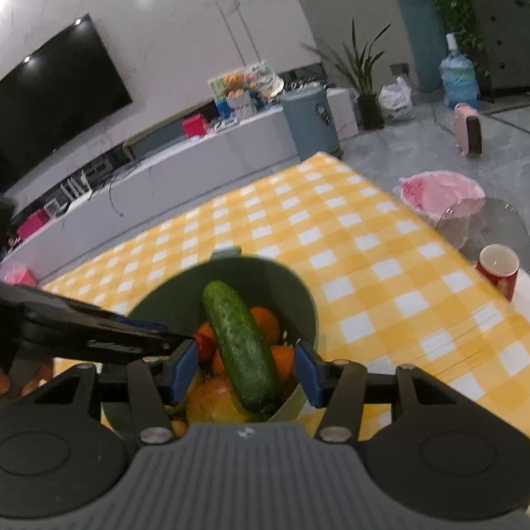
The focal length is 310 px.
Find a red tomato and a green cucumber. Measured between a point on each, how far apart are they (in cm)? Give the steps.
Red tomato: pixel (206, 345), depth ≈ 27.9 cm
Green cucumber: pixel (247, 359), depth ≈ 20.2 cm
Difference in the image plane ≈ 3.8 cm
Depth difference = 27.9 - 20.2 = 7.7 cm
Total distance = √(difference in the image plane² + depth difference²) = √(3.8² + 7.7²) = 8.6 cm
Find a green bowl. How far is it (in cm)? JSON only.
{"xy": [263, 282], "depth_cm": 29.0}
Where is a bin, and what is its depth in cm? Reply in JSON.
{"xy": [306, 109], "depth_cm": 135.5}
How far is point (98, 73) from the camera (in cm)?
137.5
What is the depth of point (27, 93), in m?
1.32
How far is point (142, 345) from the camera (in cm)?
17.5
